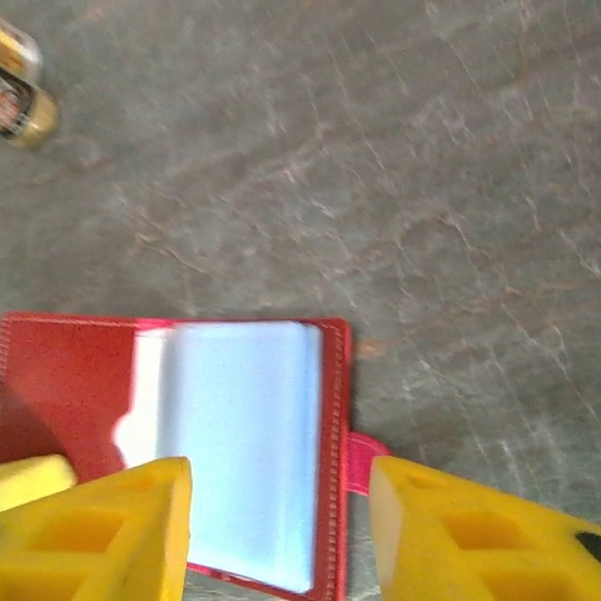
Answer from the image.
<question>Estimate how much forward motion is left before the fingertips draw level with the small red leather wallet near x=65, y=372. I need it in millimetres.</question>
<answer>approx. 108 mm</answer>
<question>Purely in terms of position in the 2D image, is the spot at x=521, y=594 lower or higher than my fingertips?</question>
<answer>lower</answer>
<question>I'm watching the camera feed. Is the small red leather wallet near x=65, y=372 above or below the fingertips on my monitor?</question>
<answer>above</answer>
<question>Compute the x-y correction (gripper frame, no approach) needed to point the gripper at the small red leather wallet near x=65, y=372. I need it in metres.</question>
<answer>left by 0.094 m, then down by 0.051 m</answer>
